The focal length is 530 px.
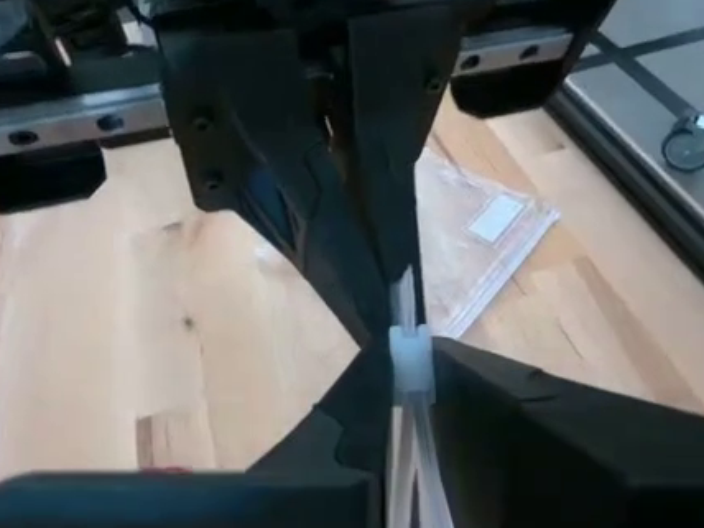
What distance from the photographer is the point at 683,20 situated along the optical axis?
1845mm

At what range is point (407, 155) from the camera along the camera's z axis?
0.124m

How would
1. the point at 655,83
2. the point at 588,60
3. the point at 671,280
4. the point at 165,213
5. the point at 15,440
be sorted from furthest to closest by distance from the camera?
the point at 588,60
the point at 655,83
the point at 165,213
the point at 671,280
the point at 15,440

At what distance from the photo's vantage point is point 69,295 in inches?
14.89

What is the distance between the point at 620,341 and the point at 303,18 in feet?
0.893

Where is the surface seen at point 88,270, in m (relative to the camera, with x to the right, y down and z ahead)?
(-0.195, 0.005, 0.391)

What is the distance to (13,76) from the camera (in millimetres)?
117

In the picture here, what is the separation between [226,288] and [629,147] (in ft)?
1.022

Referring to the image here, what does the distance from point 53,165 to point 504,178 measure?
12.97 inches

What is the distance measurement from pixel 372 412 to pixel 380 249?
0.163 feet

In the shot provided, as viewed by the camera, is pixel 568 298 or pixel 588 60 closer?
pixel 568 298

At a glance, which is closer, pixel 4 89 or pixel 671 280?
pixel 4 89

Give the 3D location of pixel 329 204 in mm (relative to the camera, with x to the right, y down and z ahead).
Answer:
(-5, -13, 118)

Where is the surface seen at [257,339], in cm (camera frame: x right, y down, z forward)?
(-6.0, 4.8, 34.0)

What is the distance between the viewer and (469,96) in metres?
0.182

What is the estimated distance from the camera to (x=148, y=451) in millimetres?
300

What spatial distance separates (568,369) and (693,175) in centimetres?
132.1

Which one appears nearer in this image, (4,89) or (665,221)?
(4,89)

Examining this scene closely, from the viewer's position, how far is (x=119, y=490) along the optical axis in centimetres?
3.6

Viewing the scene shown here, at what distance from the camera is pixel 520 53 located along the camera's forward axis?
0.162m

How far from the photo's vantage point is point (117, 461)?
0.978ft

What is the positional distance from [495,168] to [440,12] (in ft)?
1.018

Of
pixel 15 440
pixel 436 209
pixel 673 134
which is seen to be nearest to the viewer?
pixel 15 440
